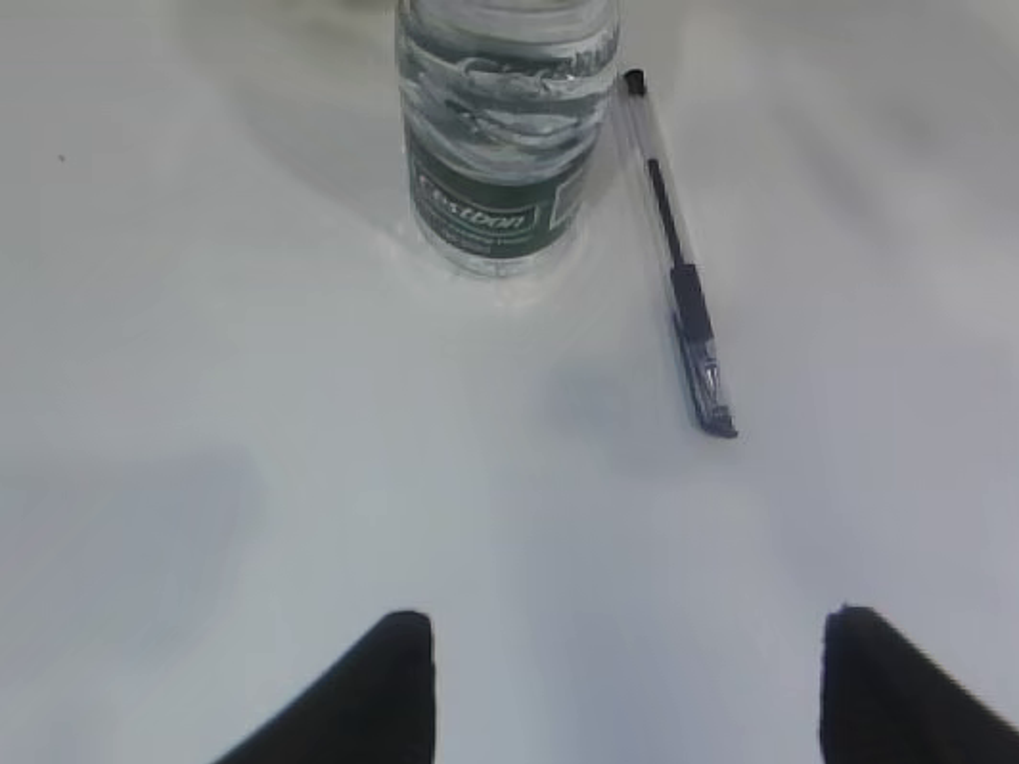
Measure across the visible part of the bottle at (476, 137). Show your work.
Actual span ≈ 5.4 cm
Endpoints: (408, 137), (594, 137)
Span in pixels = 594 − 408 = 186 px
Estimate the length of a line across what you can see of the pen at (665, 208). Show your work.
Actual span ≈ 15.0 cm
Endpoints: (633, 69), (718, 435)
Span in pixels = √((718 − 633)² + (435 − 69)²) = 376 px
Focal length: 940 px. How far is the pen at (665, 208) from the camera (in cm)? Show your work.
Distance = focal length × actual span ÷ span in pixels = 940 × 15.0 ÷ 376 = 37.5 cm
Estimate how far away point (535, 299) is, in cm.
34.8
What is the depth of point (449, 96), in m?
0.245
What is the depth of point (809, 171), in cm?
37.9
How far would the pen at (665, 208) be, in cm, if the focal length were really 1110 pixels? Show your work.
Distance = focal length × actual span ÷ span in pixels = 1110 × 15.0 ÷ 376 = 44.3 cm
